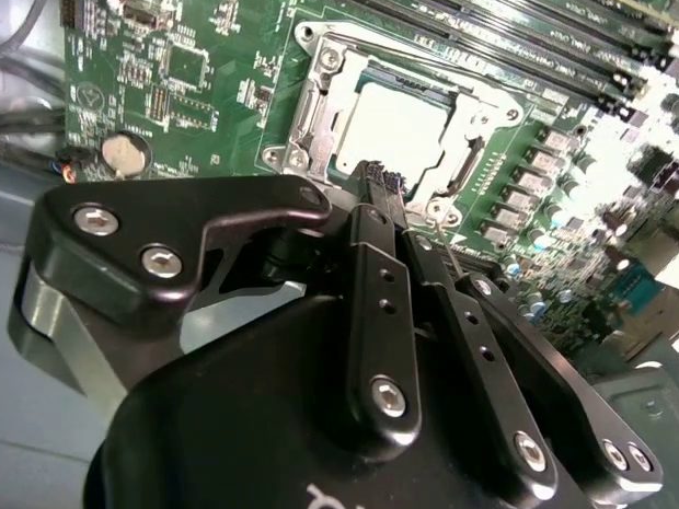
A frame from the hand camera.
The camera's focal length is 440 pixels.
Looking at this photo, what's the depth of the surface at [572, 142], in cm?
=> 19.3 centimeters
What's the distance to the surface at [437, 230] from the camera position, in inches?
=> 8.7 inches
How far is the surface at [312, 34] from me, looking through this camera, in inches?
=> 6.8 inches
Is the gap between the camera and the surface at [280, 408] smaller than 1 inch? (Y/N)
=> N
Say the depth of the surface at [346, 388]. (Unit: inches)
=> 2.6 inches
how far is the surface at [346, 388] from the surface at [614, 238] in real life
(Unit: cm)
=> 21.0 centimeters
